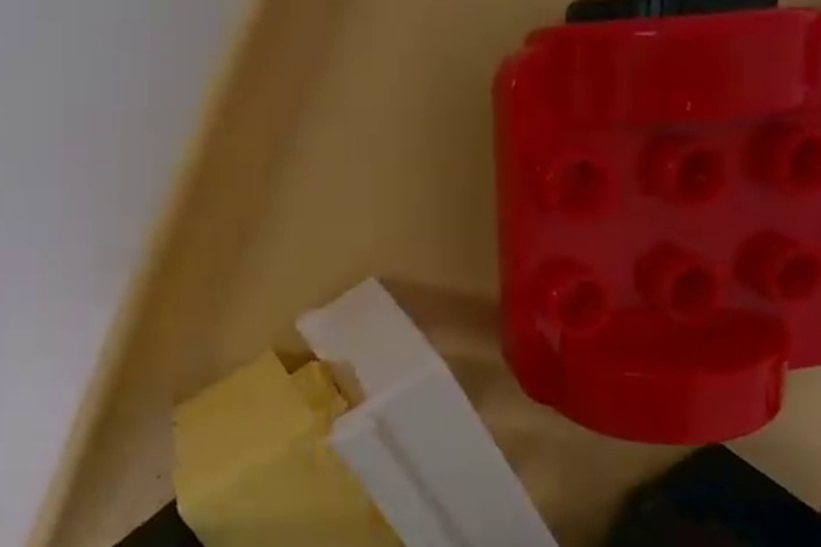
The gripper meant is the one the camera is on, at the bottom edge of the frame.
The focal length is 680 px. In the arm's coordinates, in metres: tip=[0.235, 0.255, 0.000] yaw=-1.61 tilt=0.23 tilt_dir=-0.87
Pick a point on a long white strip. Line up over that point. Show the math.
Long white strip: at (418, 444)
Going straight down, the gripper lands at: (414, 528)
Gap right in the image ≈ -0.002 m
Gap up in the image ≈ 0.019 m
Image right, in the arm's axes = (cos(yaw), sin(yaw)) = (cos(-1.61), sin(-1.61)) = (-0.039, -0.999)
Image up, in the arm's axes = (-sin(yaw), cos(yaw)) = (0.999, -0.039)
Move = gap right × image right + gap up × image up = -0.002 × (-0.039, -0.999) + 0.019 × (0.999, -0.039) = (0.019, 0.001) m
Target = tip + move = (0.235, 0.255) + (0.019, 0.001) = (0.254, 0.256) m
Length of the move = √(0.019² + 0.001²) = 0.019 m
Already lined up (within 0.02 m)? 0.019 < 0.02, so yes
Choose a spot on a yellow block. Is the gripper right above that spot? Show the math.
Yellow block: at (269, 500)
Going straight down, the gripper lands at: (414, 528)
Gap right in the image ≈ -0.019 m
Gap up in the image ≈ 0.009 m
Image right, in the arm's axes = (cos(yaw), sin(yaw)) = (cos(-1.61), sin(-1.61)) = (-0.039, -0.999)
Image up, in the arm's axes = (-sin(yaw), cos(yaw)) = (0.999, -0.039)
Move = gap right × image right + gap up × image up = -0.019 × (-0.039, -0.999) + 0.009 × (0.999, -0.039) = (0.010, 0.019) m
Target = tip + move = (0.235, 0.255) + (0.010, 0.019) = (0.245, 0.274) m
Length of the move = √(0.010² + 0.019²) = 0.021 m
Lined up (within 0.02 m)? 0.021 ≥ 0.02, so no
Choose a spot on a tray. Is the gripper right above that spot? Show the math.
Tray: at (339, 168)
Going straight down, the gripper lands at: (414, 528)
Gap right in the image ≈ -0.007 m
Gap up in the image ≈ 0.046 m
Image right, in the arm's axes = (cos(yaw), sin(yaw)) = (cos(-1.61), sin(-1.61)) = (-0.039, -0.999)
Image up, in the arm's axes = (-sin(yaw), cos(yaw)) = (0.999, -0.039)
Move = gap right × image right + gap up × image up = -0.007 × (-0.039, -0.999) + 0.046 × (0.999, -0.039) = (0.046, 0.005) m
Target = tip + move = (0.235, 0.255) + (0.046, 0.005) = (0.281, 0.260) m
Length of the move = √(0.046² + 0.005²) = 0.046 m
Lined up (within 0.02 m)? 0.046 ≥ 0.02, so no
